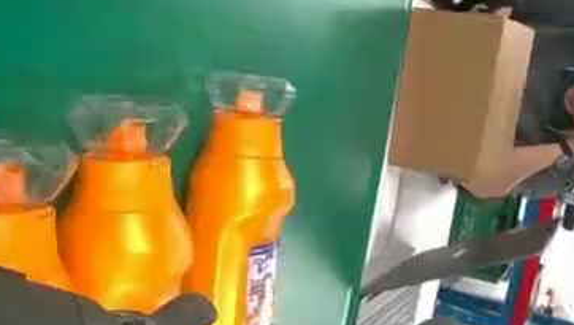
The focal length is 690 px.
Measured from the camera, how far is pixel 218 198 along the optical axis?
18.06 inches

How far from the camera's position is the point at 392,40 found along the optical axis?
0.848 m

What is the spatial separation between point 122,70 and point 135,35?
23 mm

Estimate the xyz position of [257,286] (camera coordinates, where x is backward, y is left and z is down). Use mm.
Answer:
(-481, 20, 87)

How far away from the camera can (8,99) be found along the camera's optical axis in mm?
332

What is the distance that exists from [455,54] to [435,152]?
130 mm

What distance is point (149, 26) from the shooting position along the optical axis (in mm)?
423

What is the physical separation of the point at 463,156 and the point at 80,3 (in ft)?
2.039

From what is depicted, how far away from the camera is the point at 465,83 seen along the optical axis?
0.876 meters

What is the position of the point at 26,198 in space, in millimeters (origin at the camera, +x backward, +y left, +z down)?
(-292, 110, 16)

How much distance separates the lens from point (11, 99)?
0.334 meters

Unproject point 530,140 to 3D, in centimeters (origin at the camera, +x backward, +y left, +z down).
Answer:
(-148.2, -53.0, -4.8)

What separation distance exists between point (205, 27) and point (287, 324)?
35.7cm

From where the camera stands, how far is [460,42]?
87.7 centimetres

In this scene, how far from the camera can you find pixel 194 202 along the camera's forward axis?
0.467m

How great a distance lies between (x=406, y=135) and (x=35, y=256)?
2.211ft

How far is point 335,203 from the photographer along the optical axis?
76.9 centimetres

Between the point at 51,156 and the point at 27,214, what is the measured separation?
0.027 metres
